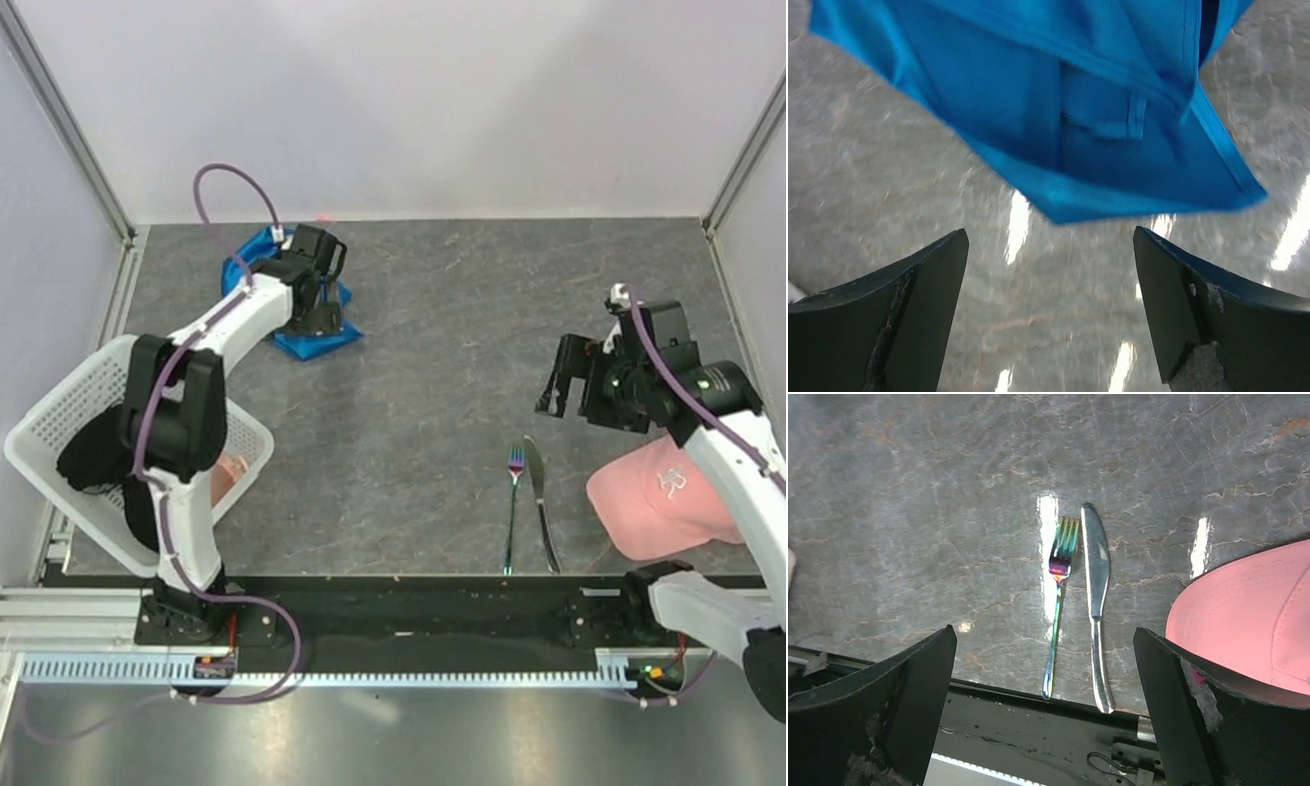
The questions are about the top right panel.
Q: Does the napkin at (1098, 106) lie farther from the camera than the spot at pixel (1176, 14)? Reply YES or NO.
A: YES
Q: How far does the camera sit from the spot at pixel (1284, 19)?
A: 160 mm
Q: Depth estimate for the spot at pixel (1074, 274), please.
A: 221 mm
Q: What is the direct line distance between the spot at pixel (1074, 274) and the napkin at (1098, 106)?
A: 112 mm
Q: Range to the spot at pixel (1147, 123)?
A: 181 mm
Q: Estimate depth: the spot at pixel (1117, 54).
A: 164 mm
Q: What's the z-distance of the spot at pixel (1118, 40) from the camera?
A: 161 mm
